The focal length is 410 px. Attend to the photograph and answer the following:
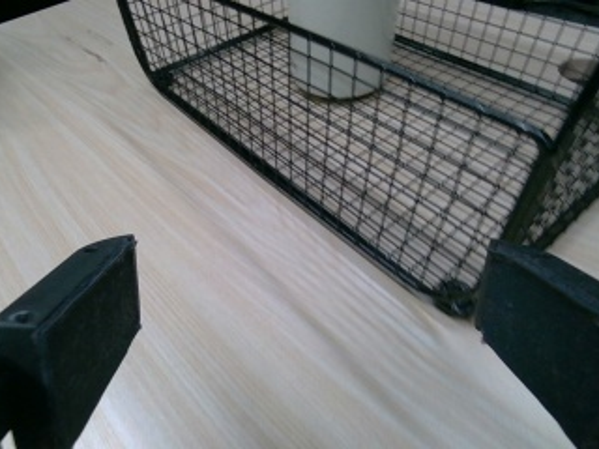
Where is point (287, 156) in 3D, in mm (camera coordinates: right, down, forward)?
(-9, -47, 281)

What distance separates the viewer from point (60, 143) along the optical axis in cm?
30.1

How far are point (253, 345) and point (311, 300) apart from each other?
3.7cm

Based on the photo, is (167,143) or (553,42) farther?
(553,42)

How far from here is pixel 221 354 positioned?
188 mm

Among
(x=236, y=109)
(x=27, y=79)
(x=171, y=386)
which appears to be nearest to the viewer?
(x=171, y=386)

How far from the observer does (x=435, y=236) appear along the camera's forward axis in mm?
230

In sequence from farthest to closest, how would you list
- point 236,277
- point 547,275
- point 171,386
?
point 236,277 → point 171,386 → point 547,275

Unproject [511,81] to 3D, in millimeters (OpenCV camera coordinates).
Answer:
(164, -111, 328)

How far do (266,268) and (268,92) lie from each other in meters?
0.178

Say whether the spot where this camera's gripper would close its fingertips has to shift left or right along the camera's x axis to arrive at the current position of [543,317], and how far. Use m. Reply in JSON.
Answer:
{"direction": "right", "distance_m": 0.046}

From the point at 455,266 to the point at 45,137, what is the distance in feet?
1.016

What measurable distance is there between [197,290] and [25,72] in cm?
33.6

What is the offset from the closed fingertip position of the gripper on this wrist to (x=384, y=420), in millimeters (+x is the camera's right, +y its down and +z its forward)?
(35, 74, 56)

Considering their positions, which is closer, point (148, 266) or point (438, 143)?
point (148, 266)

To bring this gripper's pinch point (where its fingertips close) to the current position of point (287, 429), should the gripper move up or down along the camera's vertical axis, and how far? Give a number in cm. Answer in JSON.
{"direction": "down", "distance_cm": 7.8}

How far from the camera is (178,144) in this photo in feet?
0.968

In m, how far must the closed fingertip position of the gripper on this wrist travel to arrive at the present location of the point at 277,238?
0.122

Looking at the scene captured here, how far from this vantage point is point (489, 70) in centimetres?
33.7

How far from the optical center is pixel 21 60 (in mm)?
400

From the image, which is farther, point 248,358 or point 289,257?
point 289,257

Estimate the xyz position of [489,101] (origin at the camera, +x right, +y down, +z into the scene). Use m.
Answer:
(0.141, -0.091, 0.314)

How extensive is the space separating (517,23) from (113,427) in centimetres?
46.4

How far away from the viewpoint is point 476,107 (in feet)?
0.429

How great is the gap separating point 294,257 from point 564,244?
14.4 centimetres

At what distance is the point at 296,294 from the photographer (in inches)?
8.23

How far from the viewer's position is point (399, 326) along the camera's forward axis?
197 mm
